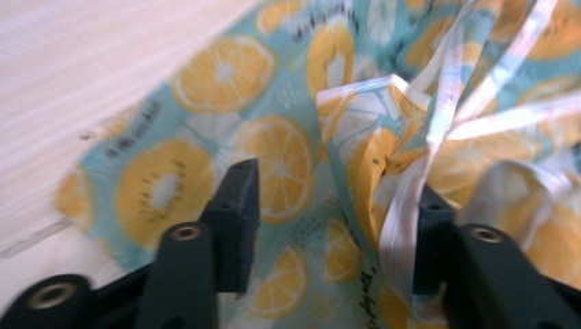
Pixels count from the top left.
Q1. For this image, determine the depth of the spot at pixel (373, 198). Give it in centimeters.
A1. Depth: 9.0 cm.

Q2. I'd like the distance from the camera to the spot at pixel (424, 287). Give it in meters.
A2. The depth is 0.077 m.

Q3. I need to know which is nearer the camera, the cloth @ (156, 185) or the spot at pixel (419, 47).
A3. The cloth @ (156, 185) is nearer.

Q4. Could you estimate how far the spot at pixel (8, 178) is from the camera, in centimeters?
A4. Depth: 14.5 cm.

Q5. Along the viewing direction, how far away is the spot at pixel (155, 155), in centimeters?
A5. Around 14.1 cm.

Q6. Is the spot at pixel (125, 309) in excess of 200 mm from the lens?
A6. no

